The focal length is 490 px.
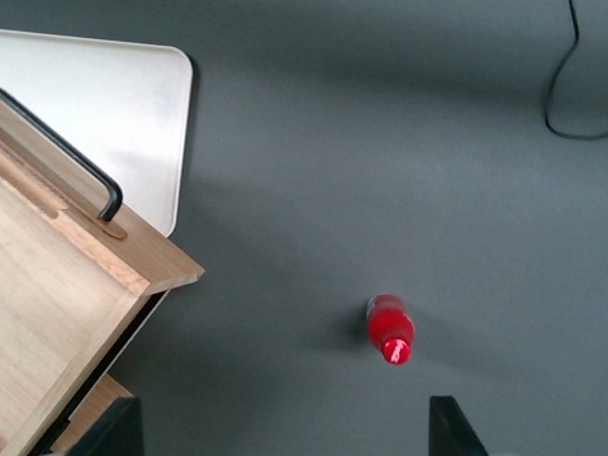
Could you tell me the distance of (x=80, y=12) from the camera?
2.232 ft

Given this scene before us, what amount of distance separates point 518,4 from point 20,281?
672 millimetres

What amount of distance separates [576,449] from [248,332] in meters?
0.476

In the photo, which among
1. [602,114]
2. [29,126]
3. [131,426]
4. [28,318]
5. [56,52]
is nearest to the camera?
[131,426]

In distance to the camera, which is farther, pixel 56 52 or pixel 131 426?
pixel 56 52

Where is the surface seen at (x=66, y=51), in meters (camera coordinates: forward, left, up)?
(0.685, 0.331, 0.246)

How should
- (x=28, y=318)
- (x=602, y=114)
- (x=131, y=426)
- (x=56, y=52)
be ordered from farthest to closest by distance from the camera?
(x=56, y=52) → (x=602, y=114) → (x=28, y=318) → (x=131, y=426)

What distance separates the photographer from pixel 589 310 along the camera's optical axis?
25.11 inches

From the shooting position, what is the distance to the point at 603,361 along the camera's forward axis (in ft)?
2.097

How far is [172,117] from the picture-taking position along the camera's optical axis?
2.216 feet

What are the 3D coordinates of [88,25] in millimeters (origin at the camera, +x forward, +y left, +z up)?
(680, 298, 280)

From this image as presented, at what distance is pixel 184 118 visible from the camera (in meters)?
0.673

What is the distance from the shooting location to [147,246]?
1.492 ft

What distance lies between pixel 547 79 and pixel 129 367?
27.34 inches

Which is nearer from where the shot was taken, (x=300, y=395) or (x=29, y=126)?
(x=29, y=126)

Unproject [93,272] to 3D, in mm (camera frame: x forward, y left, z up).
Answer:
(477, 206, -44)

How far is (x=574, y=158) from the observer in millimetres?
631

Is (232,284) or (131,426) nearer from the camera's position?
(131,426)

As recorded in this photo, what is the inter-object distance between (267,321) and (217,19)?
416 millimetres

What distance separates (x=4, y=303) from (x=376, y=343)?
0.381 m

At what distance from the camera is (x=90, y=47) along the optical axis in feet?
2.236

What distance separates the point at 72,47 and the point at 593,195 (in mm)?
733

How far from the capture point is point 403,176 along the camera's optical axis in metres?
0.652
